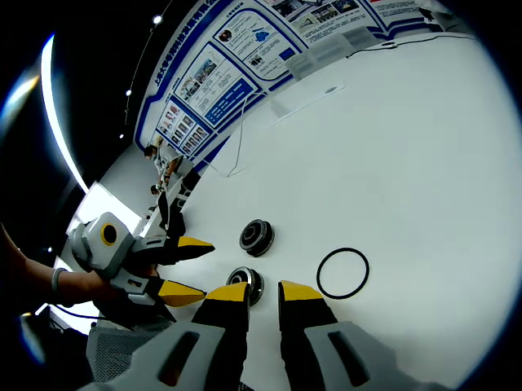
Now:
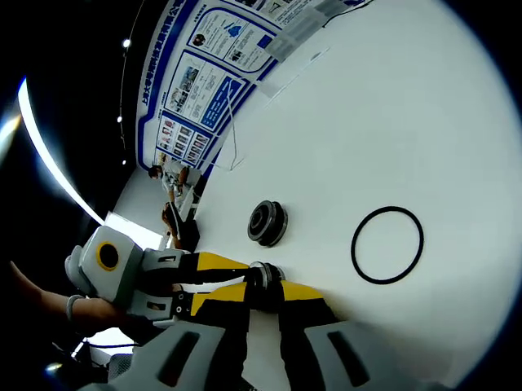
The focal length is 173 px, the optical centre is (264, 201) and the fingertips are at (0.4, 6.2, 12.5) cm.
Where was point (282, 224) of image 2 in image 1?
[269, 241]
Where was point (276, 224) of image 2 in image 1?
[265, 240]
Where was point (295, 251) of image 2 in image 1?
[274, 263]
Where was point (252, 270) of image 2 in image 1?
[239, 273]
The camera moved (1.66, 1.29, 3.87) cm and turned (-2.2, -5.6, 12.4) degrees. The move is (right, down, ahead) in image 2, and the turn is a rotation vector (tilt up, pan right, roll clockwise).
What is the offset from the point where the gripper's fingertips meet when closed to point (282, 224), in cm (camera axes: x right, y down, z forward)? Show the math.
In image 1: (269, 241)
Lens distortion: too large to triangulate
Depth ≈ 15.5 cm
Right of the camera = (x − centre x) × depth ÷ focal length = (282 − 264) × 15.5 ÷ 173 = 1.6 cm
Down from the camera = (y − centre y) × depth ÷ focal length = (224 − 201) × 15.5 ÷ 173 = 2.1 cm
Offset = (right, down, depth) − fingertips = (1.6, 2.1, 15.5) − (0.4, 6.2, 12.5) = (1.2, -4.1, 3.0) cm
Would closing now pinch that exact spot? no
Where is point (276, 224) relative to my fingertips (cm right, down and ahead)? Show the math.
In image 1: (265, 240)
Lens distortion: small
Without the rotation = (265, 240) rotated by (2.2, 5.6, -12.4) degrees = (289, 230)
Shift in x = 289 − 276 = 13 px
Pixels from centre = 289 − 264 = 25 px
Depth = (focal length × move right − pixels from centre × move ahead) ÷ shift = (173 × 1.66 − 25 × 3.87) ÷ 13 = (287.18 − 96.75) ÷ 13 = 190.43 ÷ 13 = 14.6 cm
Right of the camera = (x − centre x) × depth ÷ focal length = (276 − 264) × 14.6 ÷ 173 = 1.0 cm
Down from the camera = (y − centre y) × depth ÷ focal length = (224 − 201) × 14.6 ÷ 173 = 1.9 cm
Offset = (right, down, depth) − fingertips = (1.0, 1.9, 14.6) − (0.4, 6.2, 12.5) = (0.6, -4.3, 2.1) cm
Would closing now pinch that exact spot? no
